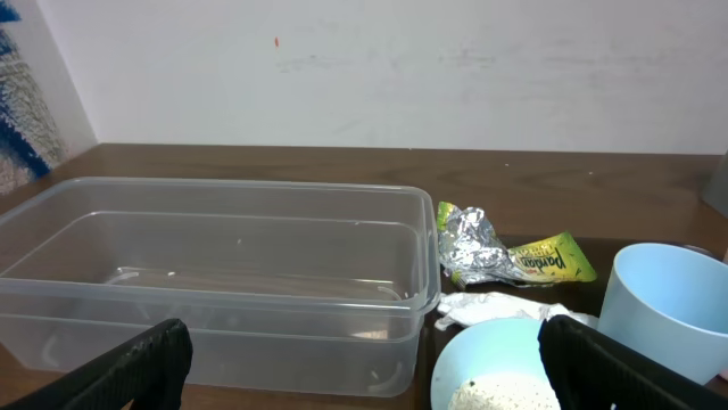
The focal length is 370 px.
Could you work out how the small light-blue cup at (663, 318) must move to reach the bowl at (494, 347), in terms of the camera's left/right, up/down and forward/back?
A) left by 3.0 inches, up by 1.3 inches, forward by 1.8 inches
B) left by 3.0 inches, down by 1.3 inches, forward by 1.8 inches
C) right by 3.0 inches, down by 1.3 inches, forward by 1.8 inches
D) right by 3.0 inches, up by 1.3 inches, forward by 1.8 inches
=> B)
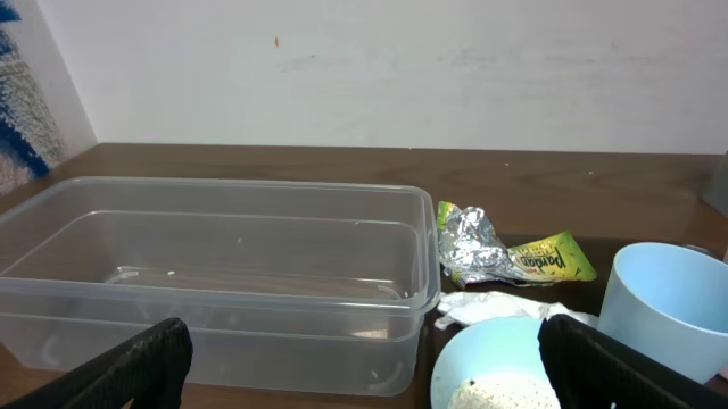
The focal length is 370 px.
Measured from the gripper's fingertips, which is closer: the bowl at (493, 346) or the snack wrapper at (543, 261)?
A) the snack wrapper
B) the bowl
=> B)
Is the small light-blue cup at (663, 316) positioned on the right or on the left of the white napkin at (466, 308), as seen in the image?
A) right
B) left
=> A)
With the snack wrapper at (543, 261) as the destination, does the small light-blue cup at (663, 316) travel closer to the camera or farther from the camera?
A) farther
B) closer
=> A)
